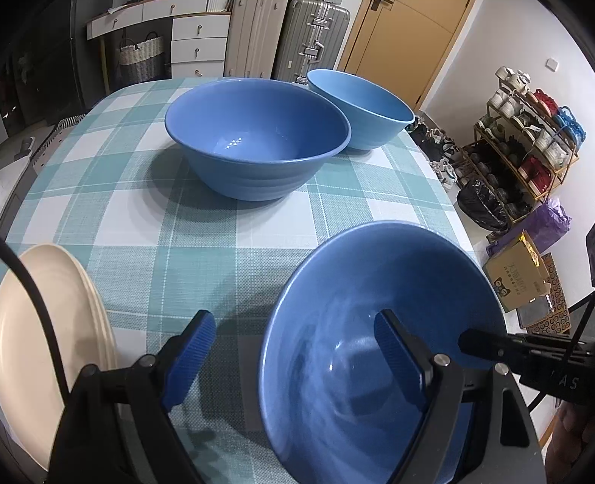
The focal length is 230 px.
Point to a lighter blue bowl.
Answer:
(362, 107)

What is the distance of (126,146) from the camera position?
242mm

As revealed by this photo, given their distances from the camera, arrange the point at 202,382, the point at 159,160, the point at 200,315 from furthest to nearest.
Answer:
the point at 159,160
the point at 202,382
the point at 200,315

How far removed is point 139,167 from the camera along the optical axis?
0.227m

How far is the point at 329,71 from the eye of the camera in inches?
11.99

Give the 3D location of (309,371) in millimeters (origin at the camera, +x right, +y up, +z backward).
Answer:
(9, -88, -141)

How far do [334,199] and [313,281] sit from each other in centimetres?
16.1

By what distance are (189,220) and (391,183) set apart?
268mm

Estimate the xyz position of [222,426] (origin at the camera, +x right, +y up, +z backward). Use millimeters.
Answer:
(-54, -132, -122)

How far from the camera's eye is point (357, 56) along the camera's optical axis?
1.440 m

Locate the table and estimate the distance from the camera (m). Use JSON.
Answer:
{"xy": [147, 224], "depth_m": 0.193}

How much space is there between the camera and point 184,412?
0.120m

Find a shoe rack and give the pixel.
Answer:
[525,141]

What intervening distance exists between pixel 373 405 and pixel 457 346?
80mm

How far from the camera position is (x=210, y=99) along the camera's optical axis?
8.14 inches

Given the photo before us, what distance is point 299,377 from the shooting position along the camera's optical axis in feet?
0.432

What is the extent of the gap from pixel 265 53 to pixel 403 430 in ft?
5.187

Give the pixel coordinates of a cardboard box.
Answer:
(517, 273)

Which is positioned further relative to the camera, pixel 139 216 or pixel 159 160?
pixel 159 160

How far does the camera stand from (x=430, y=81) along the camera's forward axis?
5.180ft

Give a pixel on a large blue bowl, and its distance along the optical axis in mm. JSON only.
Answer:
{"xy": [256, 141], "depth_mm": 260}

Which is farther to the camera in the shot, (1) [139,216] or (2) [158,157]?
(2) [158,157]

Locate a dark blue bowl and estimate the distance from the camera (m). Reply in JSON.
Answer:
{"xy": [358, 338], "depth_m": 0.170}
